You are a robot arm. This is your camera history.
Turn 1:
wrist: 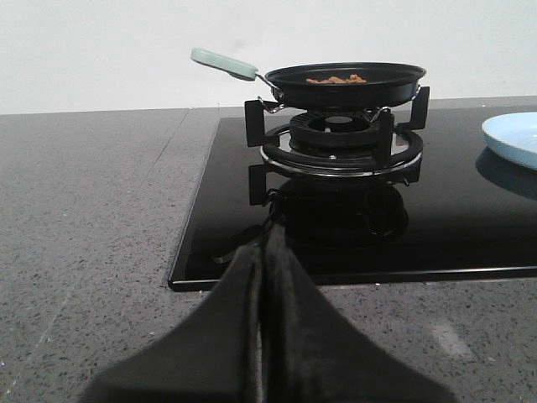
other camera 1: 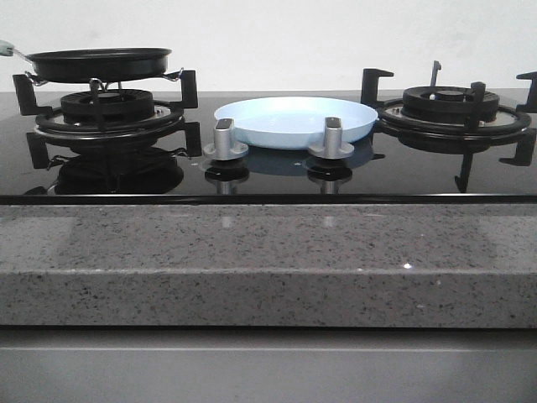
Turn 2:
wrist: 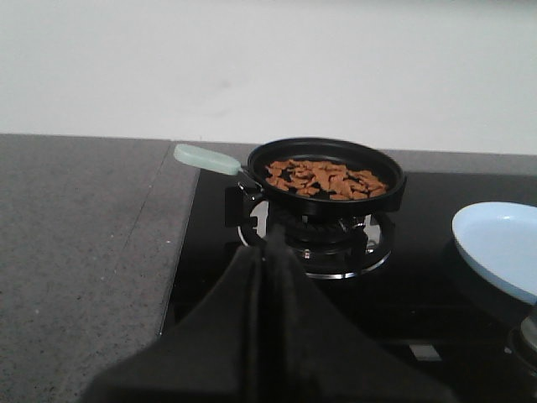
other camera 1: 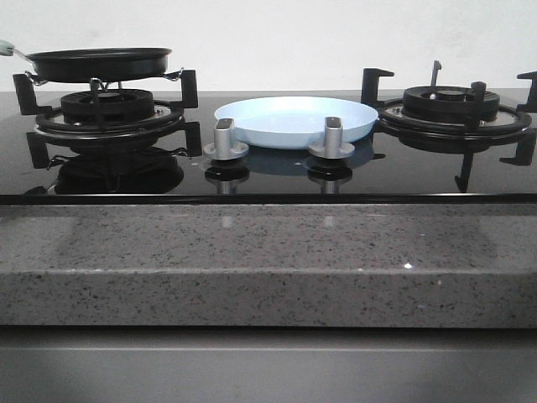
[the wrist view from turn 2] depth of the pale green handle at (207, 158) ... 0.382 metres.
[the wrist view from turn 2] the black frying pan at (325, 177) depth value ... 0.443 metres.
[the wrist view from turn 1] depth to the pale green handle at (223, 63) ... 0.381 metres.
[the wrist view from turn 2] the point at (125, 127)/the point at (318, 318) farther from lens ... The point at (125, 127).
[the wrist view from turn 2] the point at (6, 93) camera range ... 0.657 metres.
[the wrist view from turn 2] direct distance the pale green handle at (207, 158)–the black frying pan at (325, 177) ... 0.133 metres.
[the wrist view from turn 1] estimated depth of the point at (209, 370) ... 0.059 metres.
